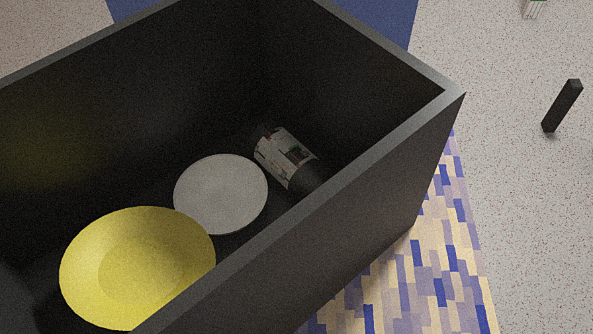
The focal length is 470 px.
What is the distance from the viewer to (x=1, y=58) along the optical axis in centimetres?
208.2

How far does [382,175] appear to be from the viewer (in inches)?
13.94

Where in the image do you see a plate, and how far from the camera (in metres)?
[133, 264], 0.475 metres

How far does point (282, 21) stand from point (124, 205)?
0.284 meters

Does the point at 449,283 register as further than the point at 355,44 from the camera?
Yes

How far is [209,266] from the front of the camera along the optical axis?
1.554 feet

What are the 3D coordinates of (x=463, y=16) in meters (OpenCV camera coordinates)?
(0.779, -0.699, 2.189)

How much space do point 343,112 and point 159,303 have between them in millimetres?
266

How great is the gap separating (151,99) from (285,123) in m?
0.197

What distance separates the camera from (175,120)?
1.749ft

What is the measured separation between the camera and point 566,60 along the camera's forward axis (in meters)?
2.010

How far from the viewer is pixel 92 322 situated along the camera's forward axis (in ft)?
1.354

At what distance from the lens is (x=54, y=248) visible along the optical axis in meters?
0.531

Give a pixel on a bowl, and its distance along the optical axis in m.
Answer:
(222, 193), 0.565 m

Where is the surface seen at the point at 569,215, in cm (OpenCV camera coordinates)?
(92.0, 16.4, 158.1)

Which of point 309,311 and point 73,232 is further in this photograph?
point 73,232

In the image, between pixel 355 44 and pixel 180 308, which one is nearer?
pixel 180 308

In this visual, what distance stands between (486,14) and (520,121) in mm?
657

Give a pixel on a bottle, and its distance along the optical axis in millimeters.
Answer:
(287, 160), 536 millimeters

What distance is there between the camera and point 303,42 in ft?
1.594
